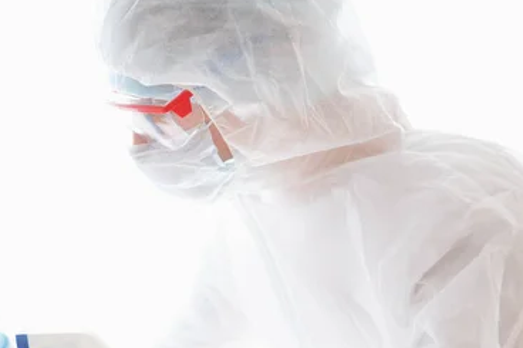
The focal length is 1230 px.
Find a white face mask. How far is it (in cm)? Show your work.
Location: (186, 166)
Endpoints: (132, 158), (232, 174)
Apparent size = √((232 − 132)² + (174 − 158)²) = 101 px
Physical size ≈ 12.8 cm
Depth = focal length × physical size ÷ apparent size = 1230 × 12.8 ÷ 101 = 155.9 cm
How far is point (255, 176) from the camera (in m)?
1.560
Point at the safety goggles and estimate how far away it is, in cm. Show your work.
Location: (162, 117)
Endpoints: (110, 102), (203, 124)
Apparent size = √((203 − 110)² + (124 − 102)²) = 96 px
Physical size ≈ 11.8 cm
Depth = focal length × physical size ÷ apparent size = 1230 × 11.8 ÷ 96 = 151.2 cm
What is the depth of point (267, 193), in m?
1.597
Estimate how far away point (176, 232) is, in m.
1.767
